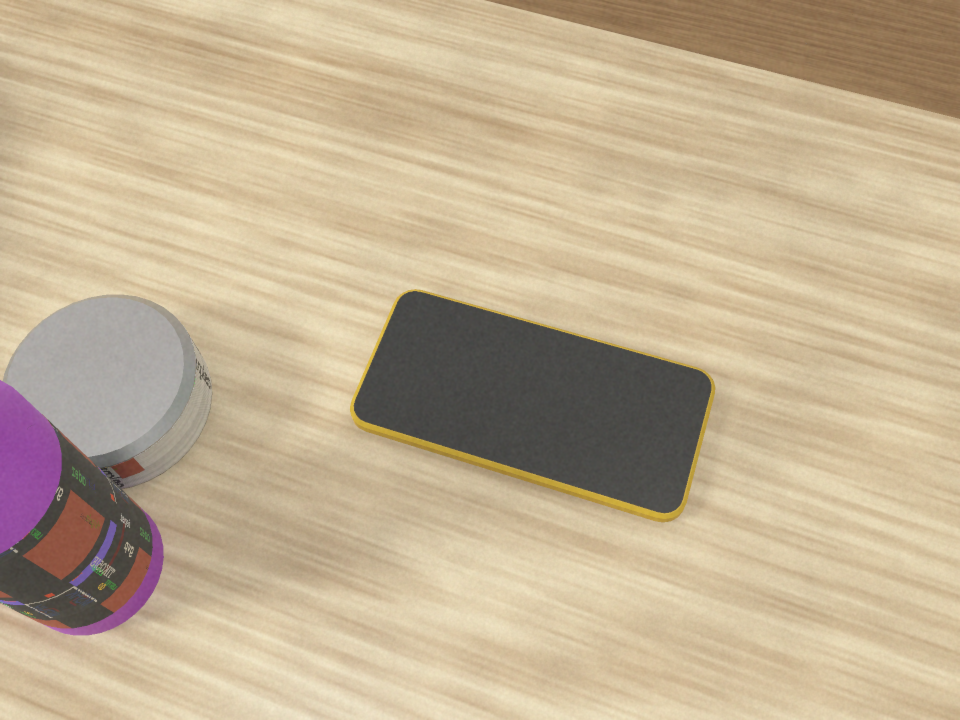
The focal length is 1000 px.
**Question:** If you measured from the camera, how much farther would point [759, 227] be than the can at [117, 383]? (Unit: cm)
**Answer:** about 7 cm

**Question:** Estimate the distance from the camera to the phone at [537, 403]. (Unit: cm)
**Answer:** about 45 cm

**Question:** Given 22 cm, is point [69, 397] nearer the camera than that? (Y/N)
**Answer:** N

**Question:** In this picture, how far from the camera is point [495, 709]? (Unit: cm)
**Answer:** about 40 cm

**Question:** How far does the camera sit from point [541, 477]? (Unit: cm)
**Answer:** about 43 cm

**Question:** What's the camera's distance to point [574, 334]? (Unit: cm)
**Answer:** about 46 cm

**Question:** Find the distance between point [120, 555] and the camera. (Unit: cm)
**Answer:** about 39 cm

